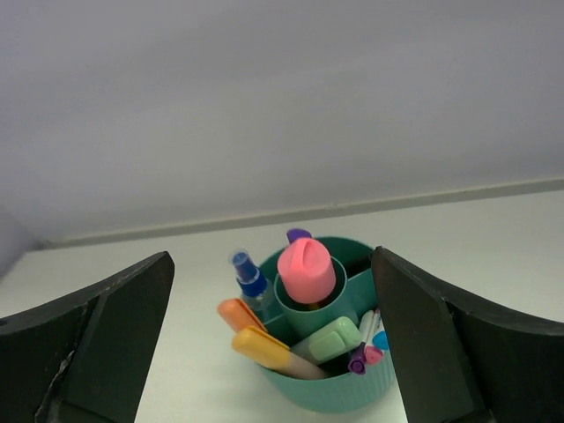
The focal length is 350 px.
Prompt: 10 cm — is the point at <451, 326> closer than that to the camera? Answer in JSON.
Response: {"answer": true}

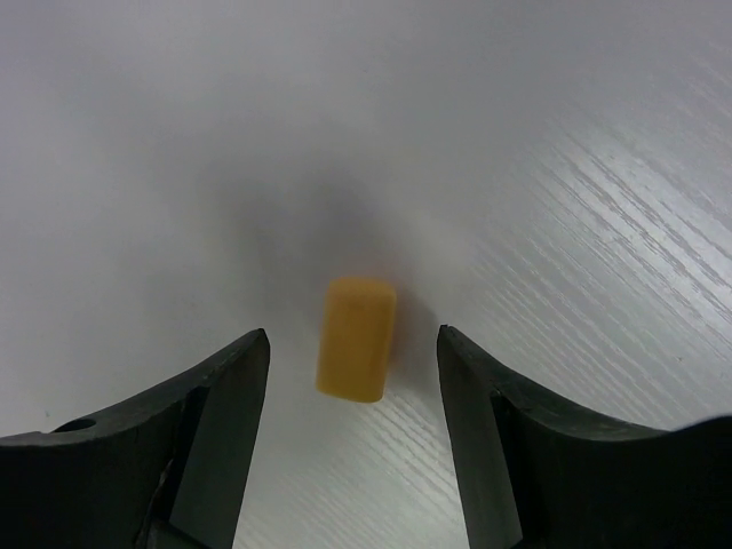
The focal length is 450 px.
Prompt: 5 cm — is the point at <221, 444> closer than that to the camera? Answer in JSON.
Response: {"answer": false}

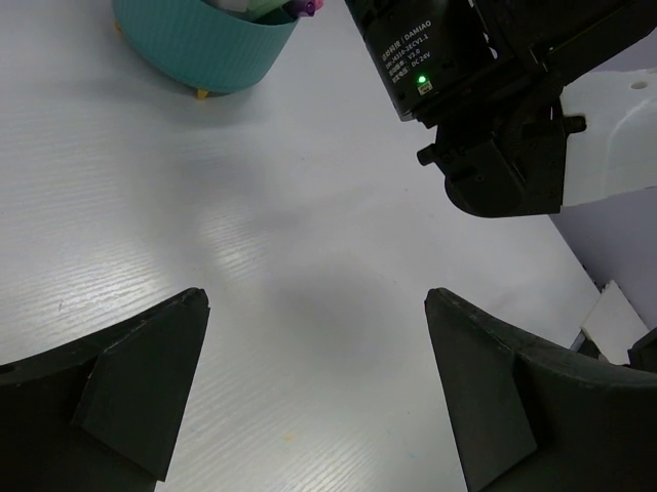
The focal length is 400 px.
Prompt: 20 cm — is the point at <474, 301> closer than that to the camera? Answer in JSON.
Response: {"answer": false}

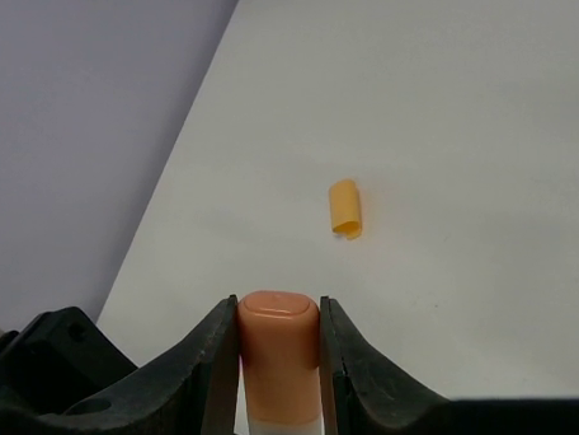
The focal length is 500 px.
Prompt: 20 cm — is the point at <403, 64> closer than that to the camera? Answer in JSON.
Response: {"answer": false}

